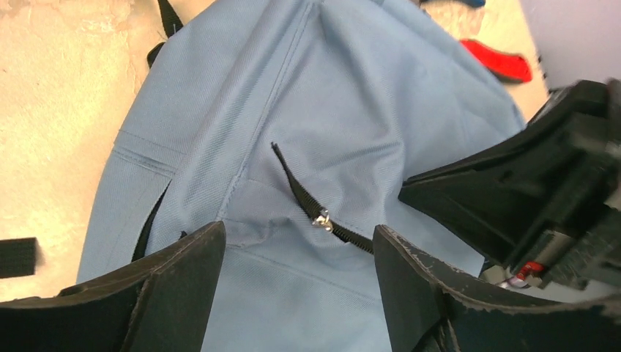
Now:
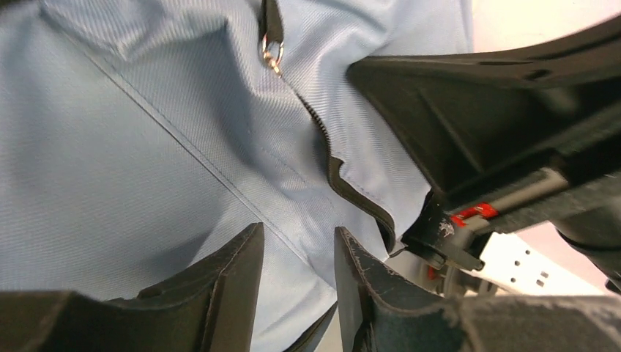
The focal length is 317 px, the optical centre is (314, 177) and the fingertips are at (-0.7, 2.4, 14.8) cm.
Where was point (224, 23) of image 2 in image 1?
[287, 219]
